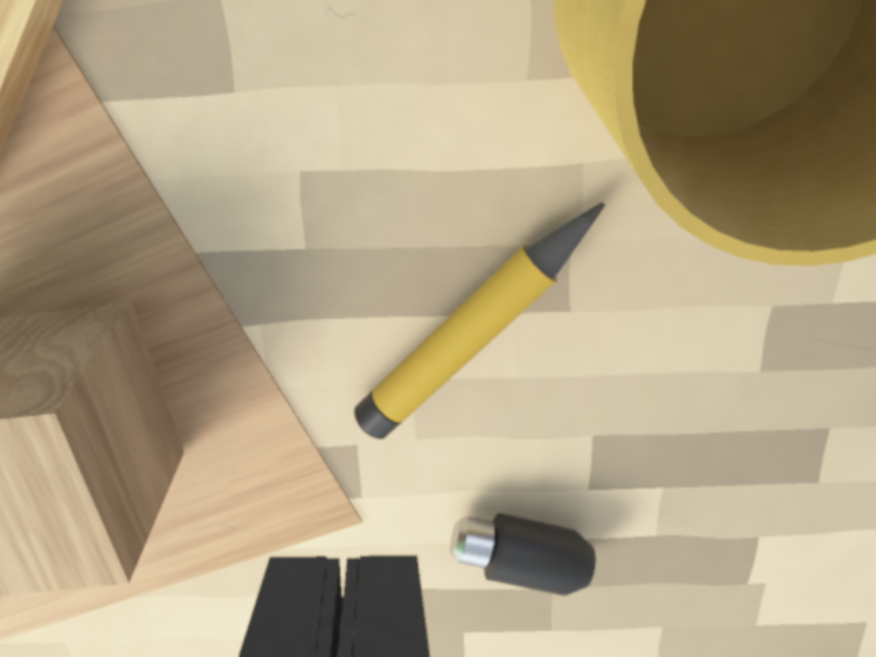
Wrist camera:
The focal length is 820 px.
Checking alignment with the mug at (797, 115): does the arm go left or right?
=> right
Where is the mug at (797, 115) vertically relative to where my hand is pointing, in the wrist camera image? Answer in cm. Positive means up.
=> +4.0
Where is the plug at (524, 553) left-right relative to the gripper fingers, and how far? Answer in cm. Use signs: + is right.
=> +4.7
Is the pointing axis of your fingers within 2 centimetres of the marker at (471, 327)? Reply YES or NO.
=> NO
